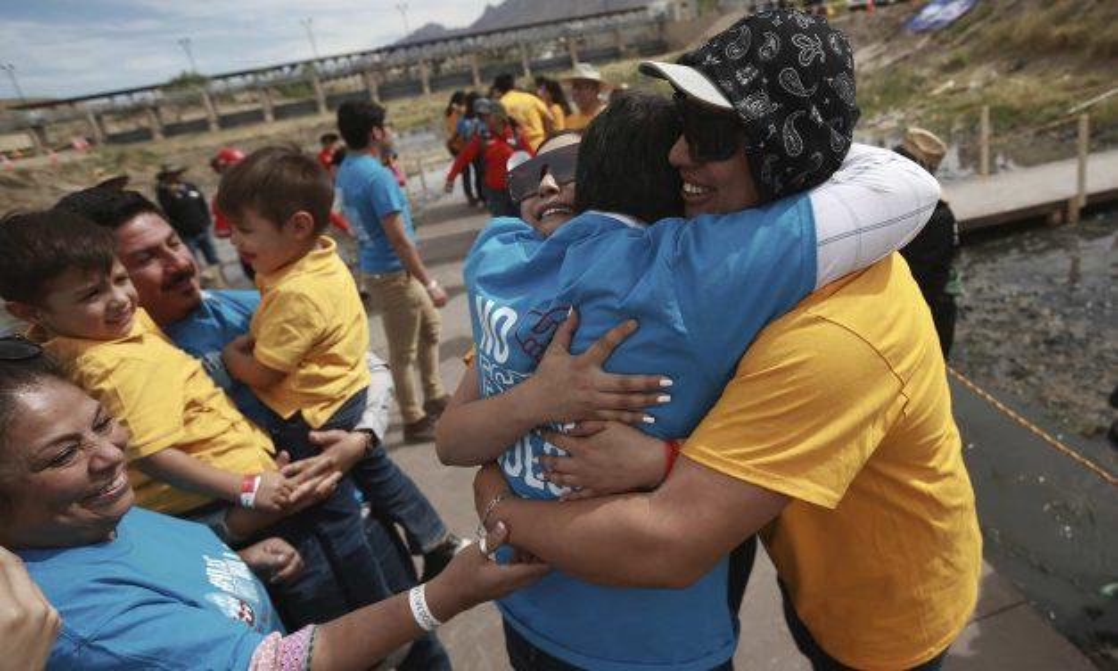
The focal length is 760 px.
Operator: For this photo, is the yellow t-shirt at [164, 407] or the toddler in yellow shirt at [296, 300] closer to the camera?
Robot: yellow t-shirt
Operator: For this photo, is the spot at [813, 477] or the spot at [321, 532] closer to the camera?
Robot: spot at [813, 477]
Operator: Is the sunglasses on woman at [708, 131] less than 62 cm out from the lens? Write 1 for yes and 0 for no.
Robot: 0
